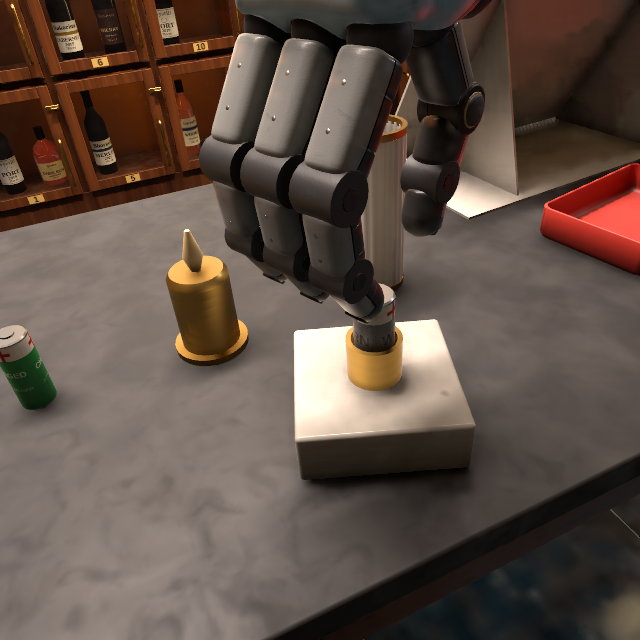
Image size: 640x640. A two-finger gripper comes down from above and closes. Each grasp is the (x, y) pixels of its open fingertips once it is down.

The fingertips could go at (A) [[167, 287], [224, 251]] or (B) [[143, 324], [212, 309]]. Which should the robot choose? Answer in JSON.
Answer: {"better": "A", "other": "misses"}

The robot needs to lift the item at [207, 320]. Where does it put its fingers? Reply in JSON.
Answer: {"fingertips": [[162, 275], [226, 260]]}

